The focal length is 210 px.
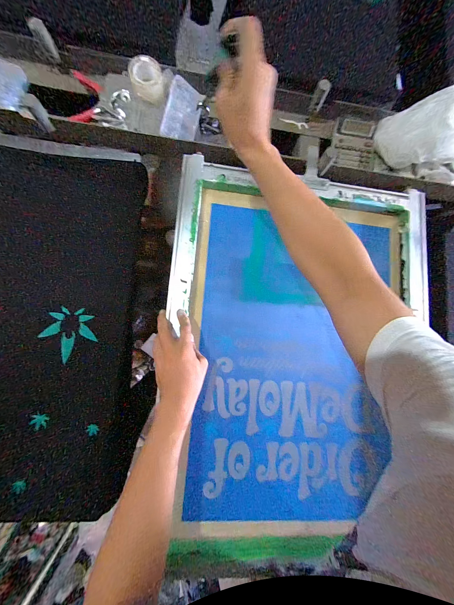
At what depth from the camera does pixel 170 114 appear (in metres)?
0.416

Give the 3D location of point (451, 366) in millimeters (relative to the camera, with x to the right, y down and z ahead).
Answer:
(194, 55, 182)

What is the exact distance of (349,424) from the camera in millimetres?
424

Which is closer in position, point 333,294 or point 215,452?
point 333,294

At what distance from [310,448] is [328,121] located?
2.303 feet

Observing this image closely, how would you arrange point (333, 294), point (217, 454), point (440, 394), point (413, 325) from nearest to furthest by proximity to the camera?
point (440, 394) → point (413, 325) → point (333, 294) → point (217, 454)

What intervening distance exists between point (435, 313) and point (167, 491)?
903 millimetres

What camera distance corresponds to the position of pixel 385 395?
0.211 m

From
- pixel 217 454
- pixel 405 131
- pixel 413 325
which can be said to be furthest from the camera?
pixel 405 131

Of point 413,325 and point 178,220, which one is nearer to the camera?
point 413,325

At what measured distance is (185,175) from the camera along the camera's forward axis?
1.365 ft

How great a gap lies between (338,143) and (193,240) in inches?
16.29

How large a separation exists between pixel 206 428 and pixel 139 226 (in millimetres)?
462

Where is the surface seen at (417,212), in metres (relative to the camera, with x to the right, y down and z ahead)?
(0.424, -0.199, 0.467)

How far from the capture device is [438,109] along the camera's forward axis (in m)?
0.394

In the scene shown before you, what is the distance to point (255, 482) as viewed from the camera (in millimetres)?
395

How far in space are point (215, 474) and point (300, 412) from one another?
0.194 m

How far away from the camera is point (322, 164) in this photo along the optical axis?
17.09 inches

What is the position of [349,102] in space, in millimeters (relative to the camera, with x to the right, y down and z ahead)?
(261, -426, 444)

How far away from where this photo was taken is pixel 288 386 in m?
0.419

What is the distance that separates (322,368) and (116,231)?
1.772 ft

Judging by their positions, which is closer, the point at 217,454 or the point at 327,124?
the point at 217,454

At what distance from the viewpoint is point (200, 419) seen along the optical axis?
0.396 metres
